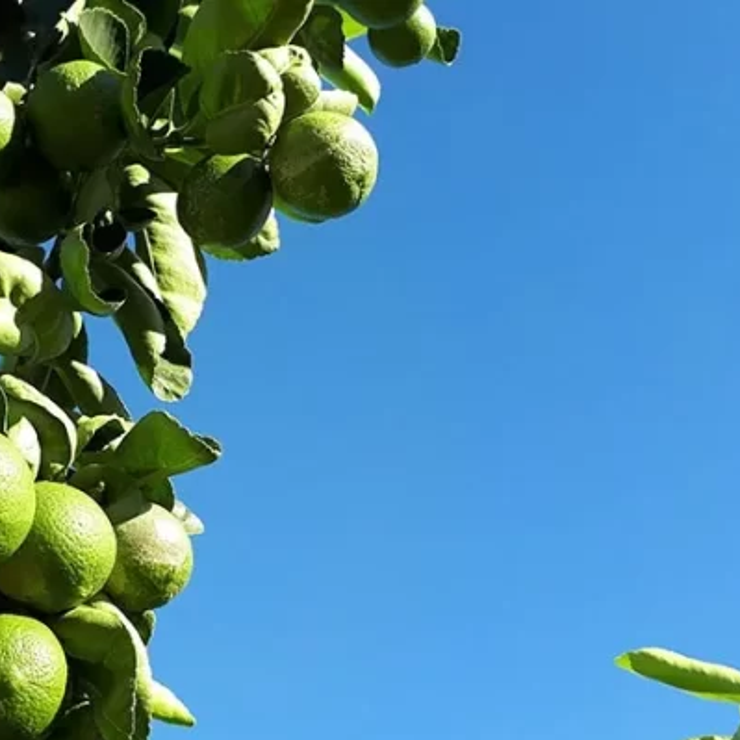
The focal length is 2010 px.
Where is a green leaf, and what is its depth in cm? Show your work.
Location: (171, 258)
Edge pixels: (147, 171), (190, 334)
Span in the image = √((190 - 147)² + (334 - 171)²) = 169 px
Physical span ≈ 7.1 cm
Distance = focal length × physical span / span in the image = 2010 × 7.1 / 169 = 84.4 cm
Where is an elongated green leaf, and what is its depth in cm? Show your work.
Location: (153, 334)
Edge pixels: (121, 255), (177, 399)
Span in the image = √((177 - 121)² + (399 - 255)²) = 155 px
Physical span ≈ 6.3 cm
Distance = focal length × physical span / span in the image = 2010 × 6.3 / 155 = 81.7 cm
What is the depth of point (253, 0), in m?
0.82
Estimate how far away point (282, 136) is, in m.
0.84
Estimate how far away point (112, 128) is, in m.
0.81
